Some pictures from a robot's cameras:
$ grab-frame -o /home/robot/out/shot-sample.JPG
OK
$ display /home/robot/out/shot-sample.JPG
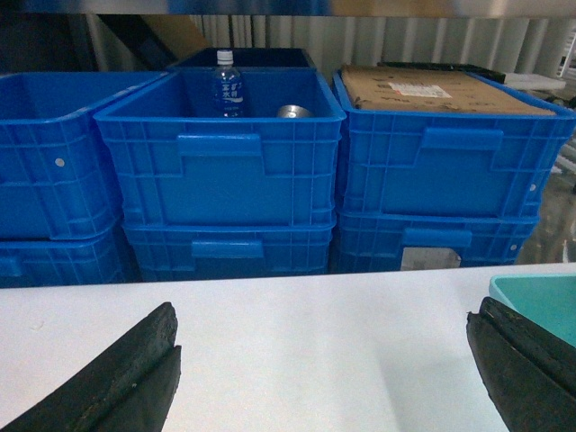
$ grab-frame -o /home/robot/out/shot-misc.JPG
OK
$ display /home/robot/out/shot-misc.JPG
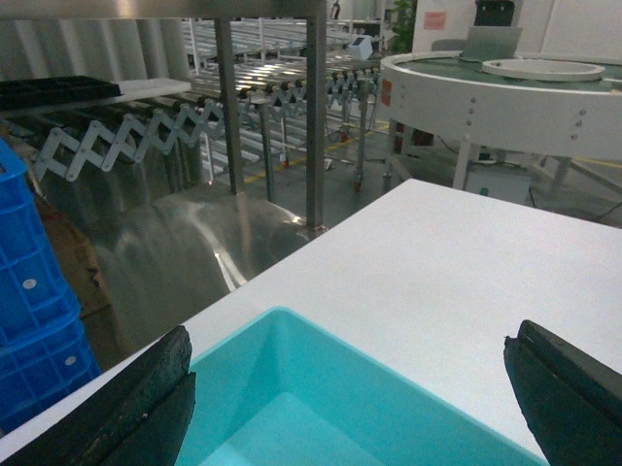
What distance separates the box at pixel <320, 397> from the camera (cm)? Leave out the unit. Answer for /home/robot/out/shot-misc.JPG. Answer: 34.4
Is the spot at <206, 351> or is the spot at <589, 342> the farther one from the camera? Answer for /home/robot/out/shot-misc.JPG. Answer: spot at <589, 342>
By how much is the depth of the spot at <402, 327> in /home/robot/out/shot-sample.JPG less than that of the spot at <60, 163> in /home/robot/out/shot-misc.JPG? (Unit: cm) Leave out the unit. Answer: 74.8
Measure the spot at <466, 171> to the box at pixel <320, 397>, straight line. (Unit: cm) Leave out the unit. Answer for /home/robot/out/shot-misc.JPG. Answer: 155.4
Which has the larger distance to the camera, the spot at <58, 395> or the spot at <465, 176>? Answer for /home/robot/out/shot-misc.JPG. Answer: spot at <465, 176>
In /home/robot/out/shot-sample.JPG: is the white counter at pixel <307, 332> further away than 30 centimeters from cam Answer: Yes
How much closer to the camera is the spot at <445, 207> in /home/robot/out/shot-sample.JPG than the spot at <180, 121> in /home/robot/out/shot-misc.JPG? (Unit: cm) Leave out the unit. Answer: 88.2
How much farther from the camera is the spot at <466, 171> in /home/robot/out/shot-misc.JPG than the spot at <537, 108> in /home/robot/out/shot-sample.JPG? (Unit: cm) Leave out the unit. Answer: 114.3
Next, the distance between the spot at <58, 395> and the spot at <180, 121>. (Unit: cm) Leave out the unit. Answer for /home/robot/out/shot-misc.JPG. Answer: 119.6
